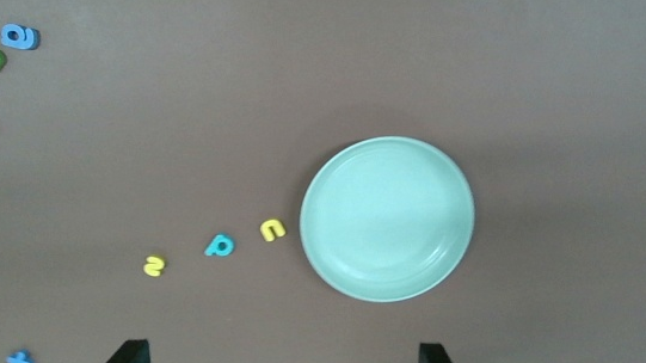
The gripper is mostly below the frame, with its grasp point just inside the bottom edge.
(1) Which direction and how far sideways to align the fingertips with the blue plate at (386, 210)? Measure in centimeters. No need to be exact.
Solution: Right: 9 cm
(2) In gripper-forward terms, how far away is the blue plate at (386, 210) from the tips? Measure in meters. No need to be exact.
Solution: 0.38 m
